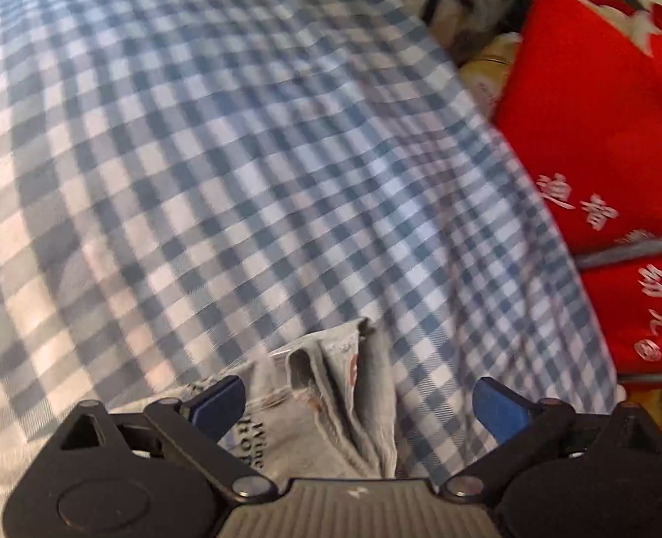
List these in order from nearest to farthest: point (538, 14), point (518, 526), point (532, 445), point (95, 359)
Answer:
point (518, 526)
point (532, 445)
point (95, 359)
point (538, 14)

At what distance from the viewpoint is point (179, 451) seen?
0.225ft

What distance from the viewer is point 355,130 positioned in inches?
12.76

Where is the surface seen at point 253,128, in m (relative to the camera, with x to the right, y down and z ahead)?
(-0.063, -0.112, 0.272)

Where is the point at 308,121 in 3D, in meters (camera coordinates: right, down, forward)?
(-0.021, -0.131, 0.303)

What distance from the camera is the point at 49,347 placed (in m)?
0.158

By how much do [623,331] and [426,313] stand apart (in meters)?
0.355

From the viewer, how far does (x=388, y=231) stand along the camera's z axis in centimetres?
30.2

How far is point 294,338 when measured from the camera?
0.232 meters

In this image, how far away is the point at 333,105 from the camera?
327mm

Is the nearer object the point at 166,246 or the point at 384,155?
the point at 166,246

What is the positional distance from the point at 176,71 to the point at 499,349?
1.259 feet

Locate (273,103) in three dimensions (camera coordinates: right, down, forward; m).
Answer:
(-0.051, -0.144, 0.293)

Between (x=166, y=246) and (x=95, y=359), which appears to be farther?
(x=166, y=246)

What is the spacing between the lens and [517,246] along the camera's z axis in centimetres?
35.0

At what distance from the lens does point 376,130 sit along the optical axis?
0.323 metres

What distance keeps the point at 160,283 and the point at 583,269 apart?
48.8 centimetres

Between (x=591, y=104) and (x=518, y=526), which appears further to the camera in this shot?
(x=591, y=104)

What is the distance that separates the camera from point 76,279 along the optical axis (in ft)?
0.585

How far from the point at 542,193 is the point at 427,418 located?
0.325 metres

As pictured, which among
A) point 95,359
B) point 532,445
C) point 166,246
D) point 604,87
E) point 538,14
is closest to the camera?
point 532,445

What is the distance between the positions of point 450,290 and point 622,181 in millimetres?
246

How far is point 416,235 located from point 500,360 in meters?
0.145
